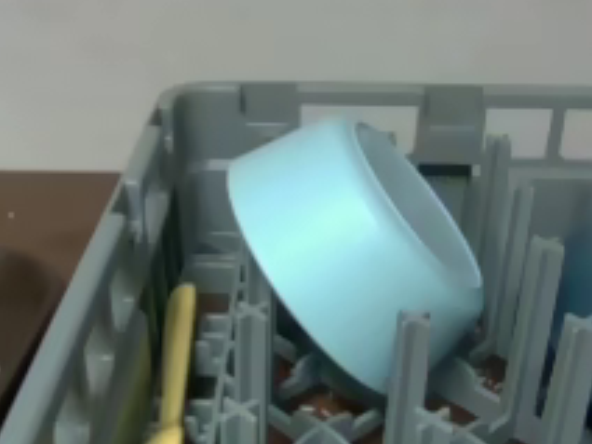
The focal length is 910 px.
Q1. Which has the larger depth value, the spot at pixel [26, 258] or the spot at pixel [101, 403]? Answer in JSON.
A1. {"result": "spot at pixel [26, 258]"}

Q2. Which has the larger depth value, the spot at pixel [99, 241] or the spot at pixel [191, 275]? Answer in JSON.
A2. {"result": "spot at pixel [191, 275]"}

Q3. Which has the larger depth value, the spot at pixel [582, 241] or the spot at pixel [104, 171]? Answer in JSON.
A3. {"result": "spot at pixel [104, 171]"}

